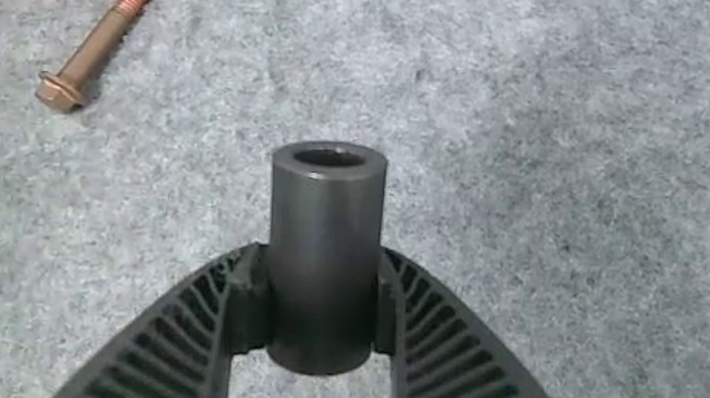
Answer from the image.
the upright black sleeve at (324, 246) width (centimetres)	2.0
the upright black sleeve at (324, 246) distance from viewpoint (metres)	0.118
